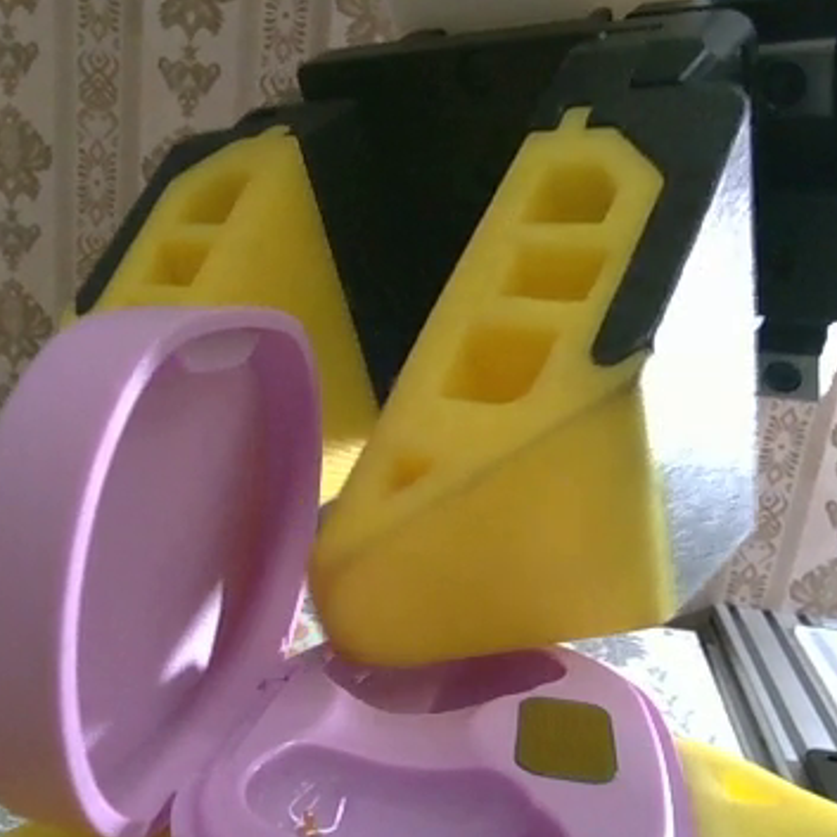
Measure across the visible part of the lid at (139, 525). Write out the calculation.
Actual size ≈ 3.6 cm
Edge pixels: (76, 827), (185, 309)
Apparent size = √((185 − 76)² + (827 − 309)²) = 529 px
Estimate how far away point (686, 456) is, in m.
0.097
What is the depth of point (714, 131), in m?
0.097
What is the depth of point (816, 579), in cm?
76.4
